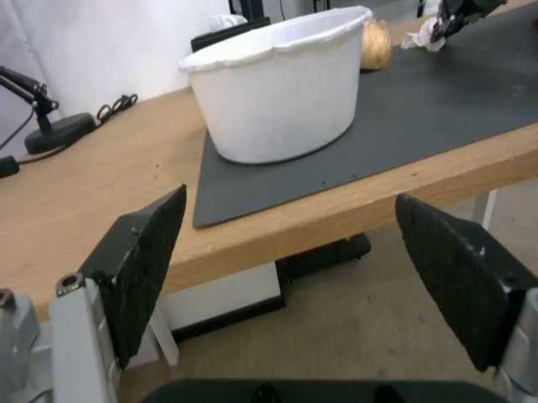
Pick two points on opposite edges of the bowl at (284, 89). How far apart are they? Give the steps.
Actual size ~ 17.5 cm
Endpoints: (204, 117), (360, 64)
Size in the image = sqrt((360 - 204)**2 + (117 - 64)**2) = 165 px
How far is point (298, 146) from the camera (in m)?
0.28
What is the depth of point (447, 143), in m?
0.26
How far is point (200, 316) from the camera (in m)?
1.16
